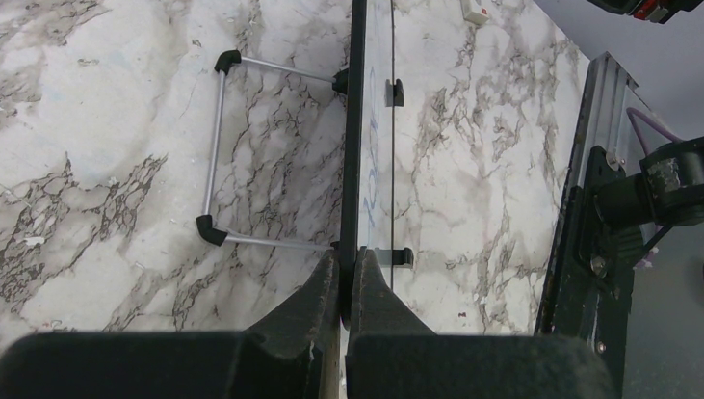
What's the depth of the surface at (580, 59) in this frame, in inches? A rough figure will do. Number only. 26
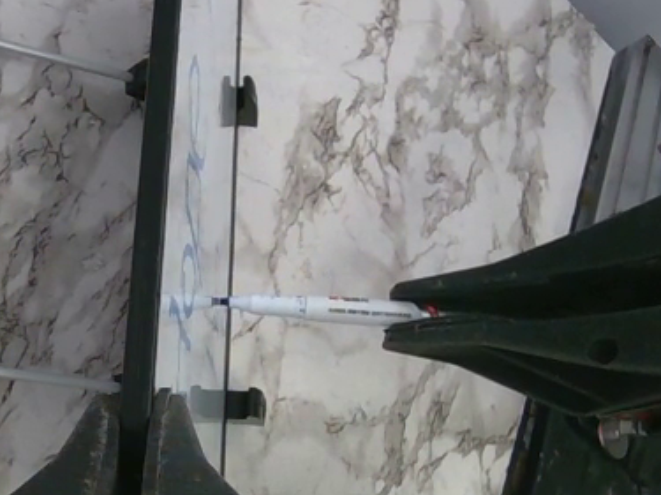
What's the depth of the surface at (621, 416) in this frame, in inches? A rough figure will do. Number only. 11
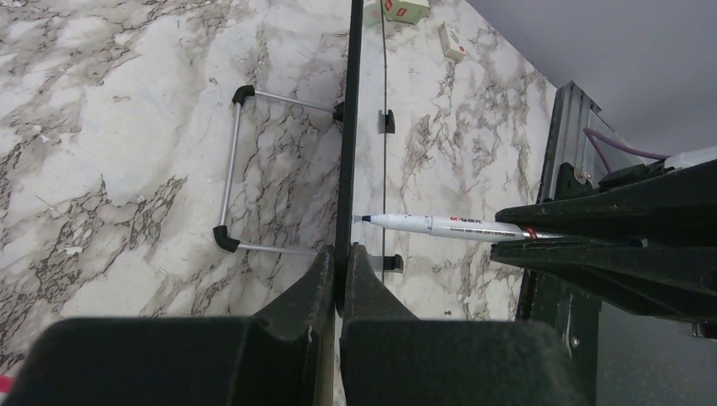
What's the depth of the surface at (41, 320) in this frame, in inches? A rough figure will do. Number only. 9
